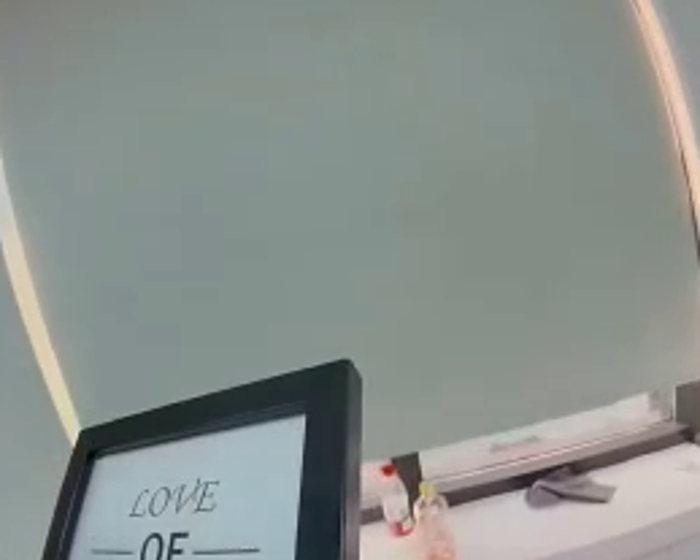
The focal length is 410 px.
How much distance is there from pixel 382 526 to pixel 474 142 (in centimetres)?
108.7

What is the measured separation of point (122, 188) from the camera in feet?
3.403

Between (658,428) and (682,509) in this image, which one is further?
(658,428)

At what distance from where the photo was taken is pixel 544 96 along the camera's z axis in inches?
41.41

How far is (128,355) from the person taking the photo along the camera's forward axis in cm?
103.1

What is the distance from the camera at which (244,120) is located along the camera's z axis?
41.06 inches

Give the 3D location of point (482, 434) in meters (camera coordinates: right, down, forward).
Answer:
(0.366, 0.398, 1.027)

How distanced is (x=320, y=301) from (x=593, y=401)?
0.801 metres

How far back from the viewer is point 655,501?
0.866 m

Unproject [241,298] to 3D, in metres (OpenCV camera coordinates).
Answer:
(-0.274, 0.042, 1.034)

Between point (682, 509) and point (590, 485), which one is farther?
point (590, 485)

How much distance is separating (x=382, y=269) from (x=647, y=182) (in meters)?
0.780

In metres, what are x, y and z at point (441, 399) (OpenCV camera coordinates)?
(0.246, 0.302, 1.032)

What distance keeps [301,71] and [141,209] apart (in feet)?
1.753

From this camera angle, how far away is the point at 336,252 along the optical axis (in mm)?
1038

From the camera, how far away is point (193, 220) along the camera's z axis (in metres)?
1.037

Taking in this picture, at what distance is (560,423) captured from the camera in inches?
52.13

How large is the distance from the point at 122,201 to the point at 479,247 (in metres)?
0.928

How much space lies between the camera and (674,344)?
1.037 meters

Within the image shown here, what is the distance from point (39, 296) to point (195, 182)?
57.7 cm
